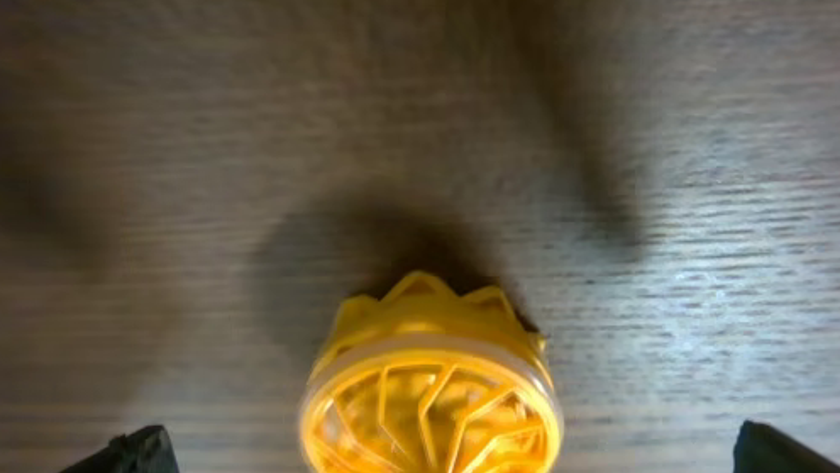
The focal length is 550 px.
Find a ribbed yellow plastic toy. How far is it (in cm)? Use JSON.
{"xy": [432, 414], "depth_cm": 10.1}
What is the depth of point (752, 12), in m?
0.087
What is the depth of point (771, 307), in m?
0.118
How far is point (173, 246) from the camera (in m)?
0.113
